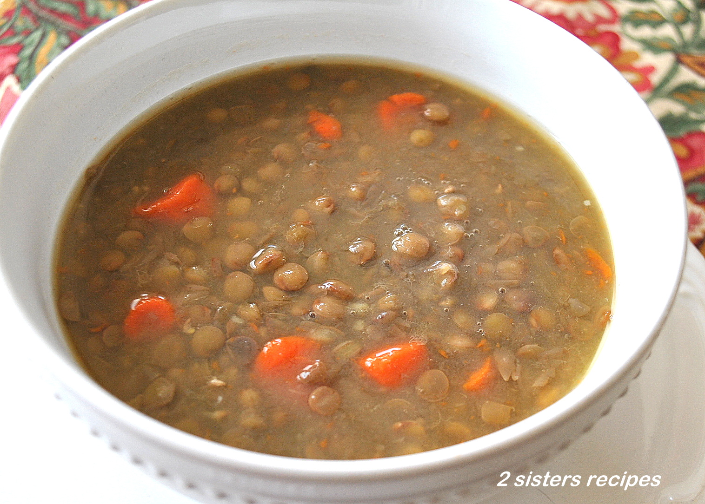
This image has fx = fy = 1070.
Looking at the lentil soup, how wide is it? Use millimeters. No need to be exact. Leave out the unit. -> 117
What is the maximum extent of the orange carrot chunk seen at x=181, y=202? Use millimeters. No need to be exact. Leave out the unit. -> 18
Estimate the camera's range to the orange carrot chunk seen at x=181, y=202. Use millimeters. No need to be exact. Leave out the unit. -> 236
